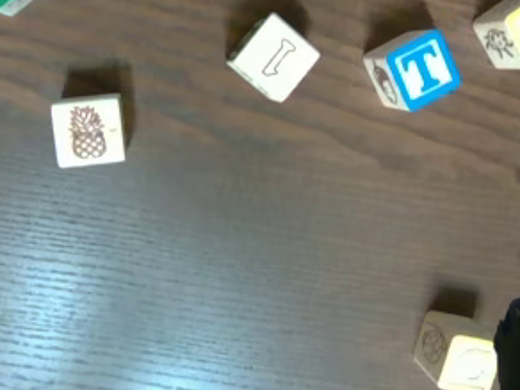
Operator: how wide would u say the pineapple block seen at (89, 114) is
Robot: 3.1 centimeters
